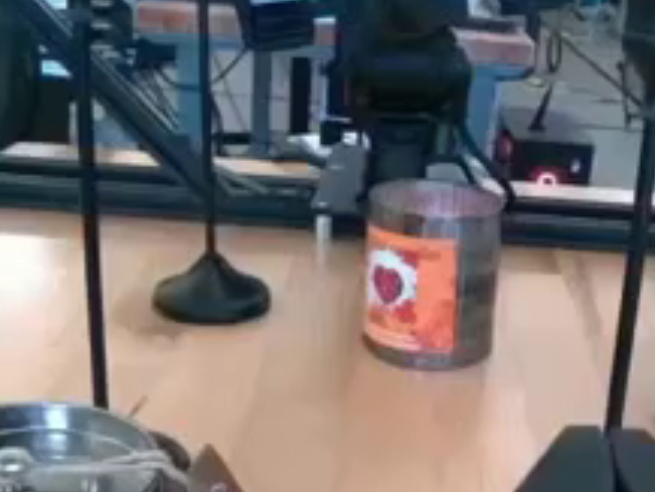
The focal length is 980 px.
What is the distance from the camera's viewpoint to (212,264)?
61.7 centimetres

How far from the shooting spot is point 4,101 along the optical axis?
2.860ft

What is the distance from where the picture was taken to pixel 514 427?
1.585 feet

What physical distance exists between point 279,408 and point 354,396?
39 mm

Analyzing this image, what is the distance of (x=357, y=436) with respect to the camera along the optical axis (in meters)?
0.47

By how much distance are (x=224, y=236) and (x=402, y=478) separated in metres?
0.34

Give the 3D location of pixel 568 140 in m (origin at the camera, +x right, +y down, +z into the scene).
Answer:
(0.690, -0.304, 2.761)

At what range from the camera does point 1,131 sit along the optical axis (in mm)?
878

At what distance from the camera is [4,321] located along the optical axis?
58.7 centimetres

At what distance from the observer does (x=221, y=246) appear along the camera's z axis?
725mm

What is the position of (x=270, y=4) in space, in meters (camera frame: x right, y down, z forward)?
(-0.030, -0.138, 0.590)

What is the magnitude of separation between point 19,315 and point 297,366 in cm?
16.7

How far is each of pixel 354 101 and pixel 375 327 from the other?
0.704ft

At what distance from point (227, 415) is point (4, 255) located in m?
0.26

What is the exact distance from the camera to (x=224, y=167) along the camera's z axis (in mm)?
832

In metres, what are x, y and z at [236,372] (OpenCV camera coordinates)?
(-0.045, 0.067, 0.533)

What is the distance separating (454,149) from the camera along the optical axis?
2.459 ft

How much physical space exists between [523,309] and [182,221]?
0.27 m

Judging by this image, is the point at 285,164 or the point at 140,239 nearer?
the point at 140,239
